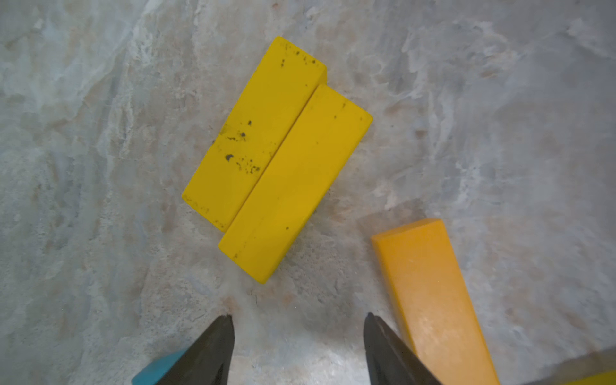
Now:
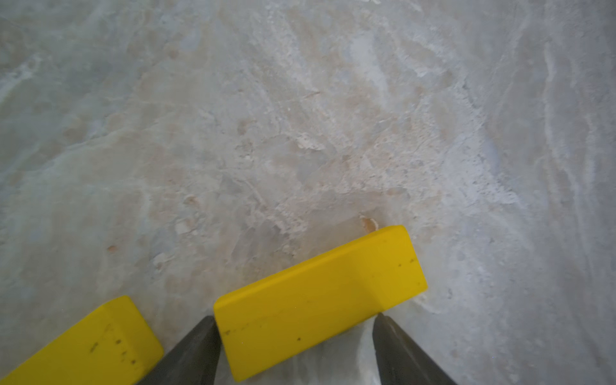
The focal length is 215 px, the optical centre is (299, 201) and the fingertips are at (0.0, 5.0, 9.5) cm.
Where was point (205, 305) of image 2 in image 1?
[349, 48]
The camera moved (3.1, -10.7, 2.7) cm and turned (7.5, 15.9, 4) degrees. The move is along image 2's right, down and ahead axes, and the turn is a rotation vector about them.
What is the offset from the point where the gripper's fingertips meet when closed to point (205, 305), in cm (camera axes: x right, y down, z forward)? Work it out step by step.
In image 1: (349, 48)
Lens distortion: small
Corrected for the turn = (349, 48) rotated by (-7.5, -15.9, -4) degrees = (278, 88)
Parallax in y = 88 − 305 = -217 px
Pixels from centre = 88 − 201 = -113 px
Depth = (focal length × move down − pixels from centre × move ahead) / parallax = (215 × (-10.7) − (-113) × 2.7) / (-217) = (-2300.5 − (-305.1)) / (-217) = -1995.4 / (-217) = 9.2 cm
Right of the camera ≈ -4.0 cm
Down from the camera ≈ 4.1 cm
From the fingertips = (right, down, depth) − fingertips = (-4.0, 4.1, 9.2) − (0.0, 5.0, 9.5) = (-4.0, -0.9, -0.3) cm
Between the fingers? maybe
